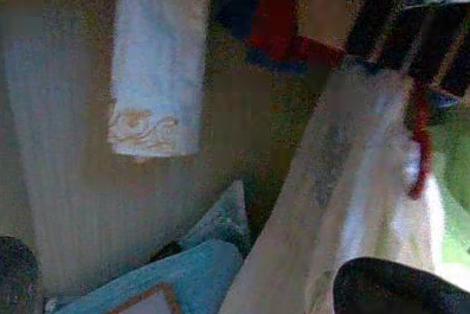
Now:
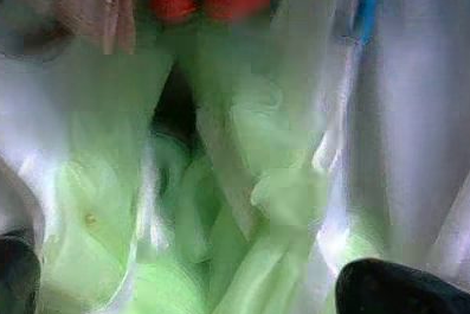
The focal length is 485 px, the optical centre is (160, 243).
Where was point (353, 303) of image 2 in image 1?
on the gripper
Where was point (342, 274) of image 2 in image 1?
on the gripper
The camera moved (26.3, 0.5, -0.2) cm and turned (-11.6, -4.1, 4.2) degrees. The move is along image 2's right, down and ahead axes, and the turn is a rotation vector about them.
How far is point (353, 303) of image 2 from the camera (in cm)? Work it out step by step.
In image 1: it moves with the camera, so can't triangulate
Depth by eye ≈ 9.8 cm
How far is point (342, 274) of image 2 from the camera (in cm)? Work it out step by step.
In image 1: it moves with the camera, so can't triangulate
Depth by eye ≈ 10.4 cm
